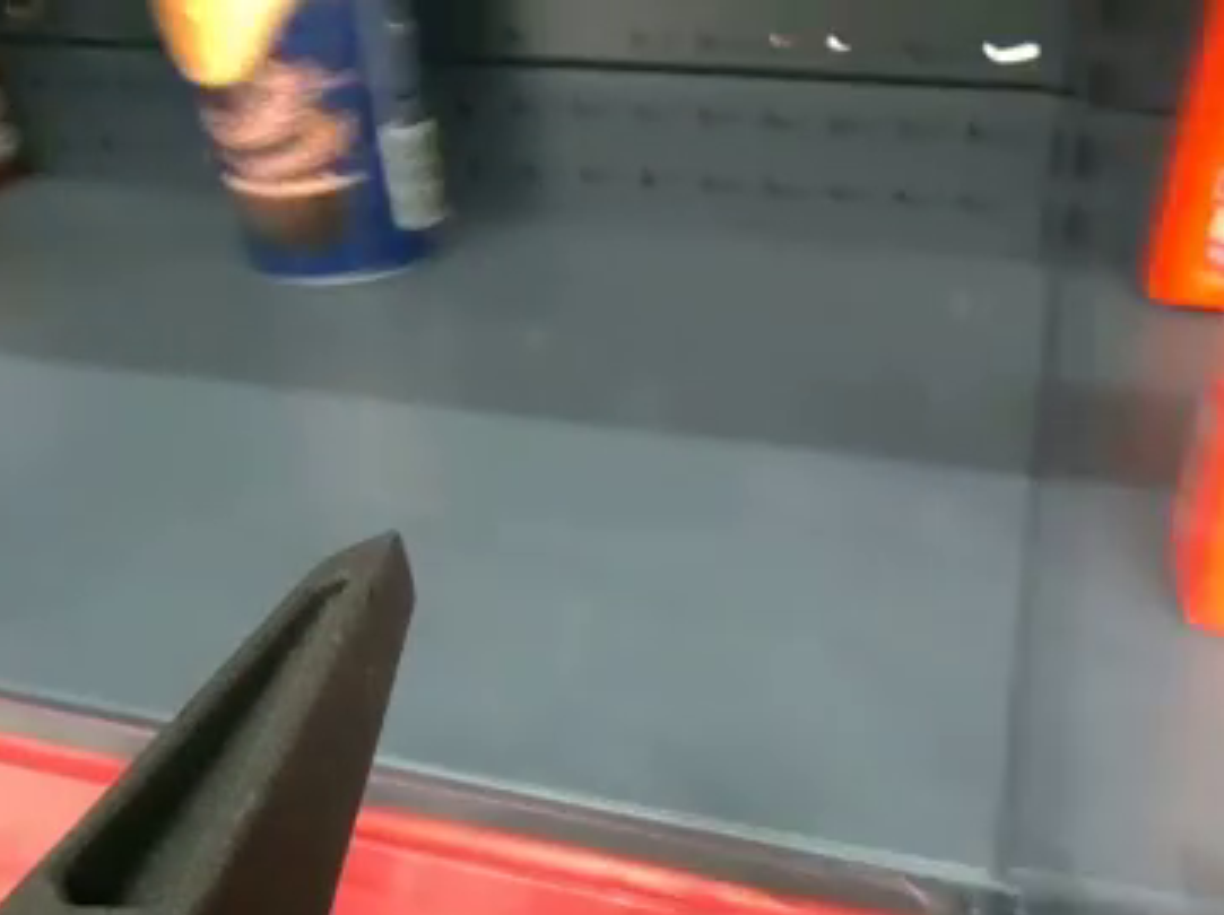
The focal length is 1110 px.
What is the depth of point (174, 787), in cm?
8.7
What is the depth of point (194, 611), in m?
0.254
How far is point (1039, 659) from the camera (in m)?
0.240
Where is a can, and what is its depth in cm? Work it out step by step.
Location: (300, 66)
Endpoints: (214, 150), (422, 104)
Apparent size = √((422 − 214)² + (150 − 104)²) = 213 px
Physical size ≈ 7.1 cm
Depth = focal length × physical size / apparent size = 1110 × 7.1 / 213 = 37.0 cm
